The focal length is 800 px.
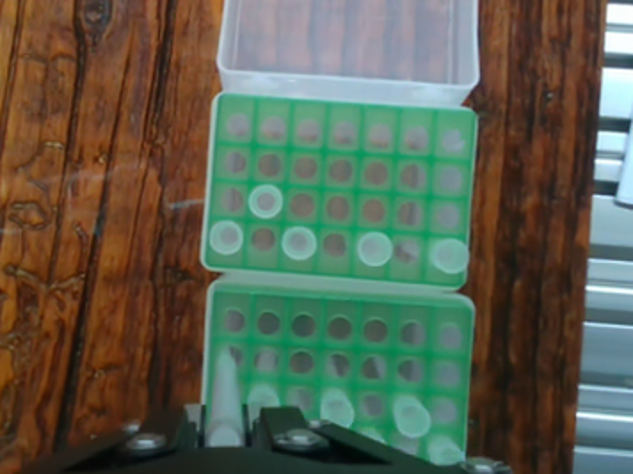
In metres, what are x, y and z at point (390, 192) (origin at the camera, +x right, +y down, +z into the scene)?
(0.034, -0.021, 0.376)

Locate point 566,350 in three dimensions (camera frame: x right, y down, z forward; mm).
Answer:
(154, 70, 524)

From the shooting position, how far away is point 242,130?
1.222 ft

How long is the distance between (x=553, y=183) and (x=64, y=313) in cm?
32.0

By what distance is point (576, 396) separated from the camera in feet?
1.727

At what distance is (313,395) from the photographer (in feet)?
1.230

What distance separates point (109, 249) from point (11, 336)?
0.085 m

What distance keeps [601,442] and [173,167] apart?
0.319 metres

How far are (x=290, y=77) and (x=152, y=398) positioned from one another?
240mm

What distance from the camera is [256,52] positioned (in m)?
0.504

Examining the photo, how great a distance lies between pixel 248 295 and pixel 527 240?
8.63 inches

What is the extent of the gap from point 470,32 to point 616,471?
29.8 cm

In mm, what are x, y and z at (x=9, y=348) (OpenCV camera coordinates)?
(-198, 73, 507)

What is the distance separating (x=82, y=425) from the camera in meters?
0.509

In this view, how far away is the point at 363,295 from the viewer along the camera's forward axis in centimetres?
37.4

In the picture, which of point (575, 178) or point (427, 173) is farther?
point (575, 178)

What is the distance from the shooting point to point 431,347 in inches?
14.83

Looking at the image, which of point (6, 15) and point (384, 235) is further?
point (6, 15)

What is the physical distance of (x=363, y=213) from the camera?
376mm

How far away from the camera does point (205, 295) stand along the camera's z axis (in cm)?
51.1

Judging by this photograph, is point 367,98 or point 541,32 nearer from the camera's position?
point 367,98
